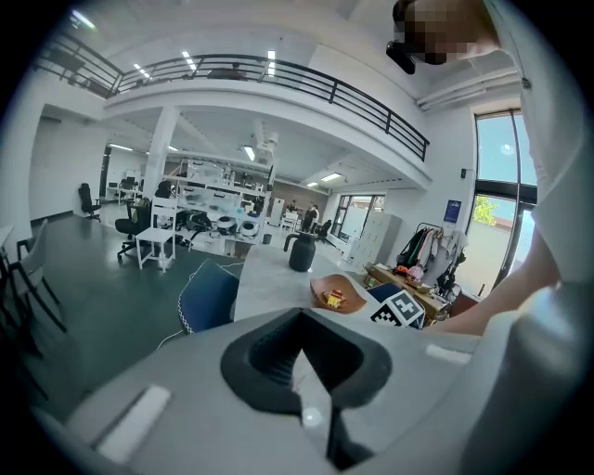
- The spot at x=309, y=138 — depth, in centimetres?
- 263.6 cm
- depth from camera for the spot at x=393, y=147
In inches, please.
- 77.4 in
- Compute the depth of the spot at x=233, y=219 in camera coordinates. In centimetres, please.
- 218.0 cm
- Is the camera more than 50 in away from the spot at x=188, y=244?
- yep
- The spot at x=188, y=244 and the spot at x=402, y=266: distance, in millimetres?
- 3810 mm
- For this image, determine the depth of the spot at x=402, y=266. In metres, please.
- 2.118 m
